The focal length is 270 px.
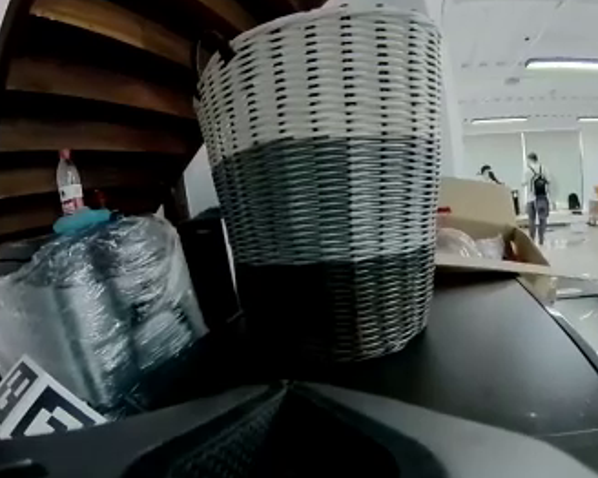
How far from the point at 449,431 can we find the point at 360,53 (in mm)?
320

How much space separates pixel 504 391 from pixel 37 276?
0.813 meters

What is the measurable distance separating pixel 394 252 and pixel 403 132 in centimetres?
14.4

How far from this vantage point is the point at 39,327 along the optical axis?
17.79 inches

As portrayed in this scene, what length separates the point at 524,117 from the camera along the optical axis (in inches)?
155.79

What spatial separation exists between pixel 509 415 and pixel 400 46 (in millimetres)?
397

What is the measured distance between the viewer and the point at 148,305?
65.7 cm

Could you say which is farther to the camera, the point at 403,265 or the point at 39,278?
the point at 39,278

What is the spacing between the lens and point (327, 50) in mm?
261

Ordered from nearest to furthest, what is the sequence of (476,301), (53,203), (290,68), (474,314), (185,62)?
(290,68)
(474,314)
(476,301)
(185,62)
(53,203)

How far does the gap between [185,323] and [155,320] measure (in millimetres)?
119

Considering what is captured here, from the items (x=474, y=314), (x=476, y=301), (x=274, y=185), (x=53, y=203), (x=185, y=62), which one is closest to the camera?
(x=274, y=185)

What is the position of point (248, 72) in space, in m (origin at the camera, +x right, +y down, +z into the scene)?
(-0.057, -0.195, 0.292)

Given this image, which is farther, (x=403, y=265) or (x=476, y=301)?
(x=476, y=301)

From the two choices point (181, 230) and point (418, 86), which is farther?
point (181, 230)

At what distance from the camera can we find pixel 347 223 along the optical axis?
322mm

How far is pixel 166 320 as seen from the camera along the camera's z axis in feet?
2.338

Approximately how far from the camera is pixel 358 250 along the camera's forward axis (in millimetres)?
328

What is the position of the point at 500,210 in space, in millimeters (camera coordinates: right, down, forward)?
(989, -146, 1186)

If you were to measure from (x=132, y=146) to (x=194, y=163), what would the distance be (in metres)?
0.568

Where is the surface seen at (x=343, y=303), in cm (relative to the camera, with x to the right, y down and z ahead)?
(5.7, 8.1, 33.8)

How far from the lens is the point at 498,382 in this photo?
0.255 m

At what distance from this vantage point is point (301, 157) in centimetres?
30.9
